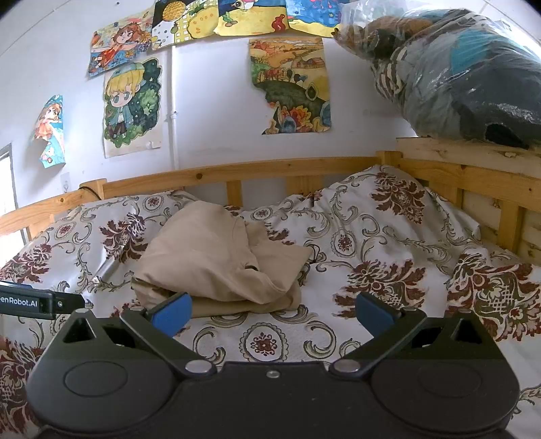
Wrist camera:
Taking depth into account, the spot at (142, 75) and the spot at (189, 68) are 189 millimeters apart.
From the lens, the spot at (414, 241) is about 468 millimeters away.
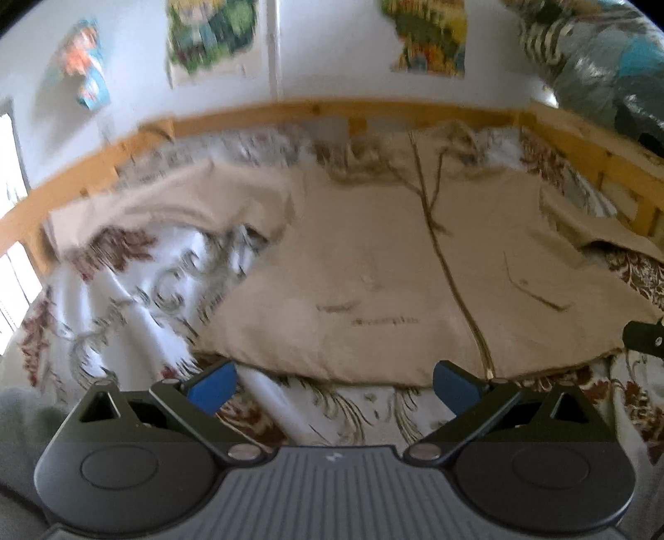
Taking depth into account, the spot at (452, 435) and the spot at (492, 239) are 512 millimeters apart.
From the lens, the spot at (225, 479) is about 49 millimeters away.
